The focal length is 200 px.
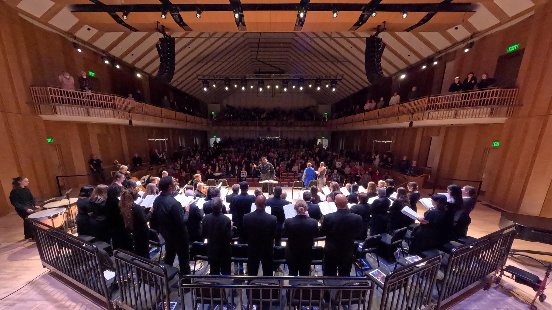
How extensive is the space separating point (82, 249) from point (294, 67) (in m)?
18.6

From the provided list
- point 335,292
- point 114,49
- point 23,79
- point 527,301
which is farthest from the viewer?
point 114,49

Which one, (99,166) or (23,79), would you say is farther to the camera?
(99,166)

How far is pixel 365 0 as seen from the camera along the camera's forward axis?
592 centimetres

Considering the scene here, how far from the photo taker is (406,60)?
35.7 ft

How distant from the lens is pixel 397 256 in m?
3.98

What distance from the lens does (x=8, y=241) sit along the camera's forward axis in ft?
14.8

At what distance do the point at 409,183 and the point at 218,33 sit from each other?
39.6 ft

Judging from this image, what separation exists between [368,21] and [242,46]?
10.1 metres

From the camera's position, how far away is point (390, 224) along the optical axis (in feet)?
13.2

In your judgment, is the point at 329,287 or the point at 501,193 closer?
the point at 329,287

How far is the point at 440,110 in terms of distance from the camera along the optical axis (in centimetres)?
735

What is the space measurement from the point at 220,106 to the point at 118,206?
71.8ft

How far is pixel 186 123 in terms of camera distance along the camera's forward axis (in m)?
14.5

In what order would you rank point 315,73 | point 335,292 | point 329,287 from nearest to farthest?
point 329,287 < point 335,292 < point 315,73

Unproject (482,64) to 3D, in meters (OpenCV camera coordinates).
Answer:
(8.09, -3.56, 7.63)

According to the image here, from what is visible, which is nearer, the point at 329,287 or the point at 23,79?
the point at 329,287

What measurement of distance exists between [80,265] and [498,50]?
13.1 meters

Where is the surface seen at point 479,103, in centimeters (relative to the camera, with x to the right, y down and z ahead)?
(690, -176, 660)

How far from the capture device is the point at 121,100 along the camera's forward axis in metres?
8.38

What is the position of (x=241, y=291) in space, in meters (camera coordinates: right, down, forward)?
(-0.40, 1.58, 2.24)

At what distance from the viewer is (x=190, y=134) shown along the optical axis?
1973 cm

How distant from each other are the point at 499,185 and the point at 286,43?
45.3 feet
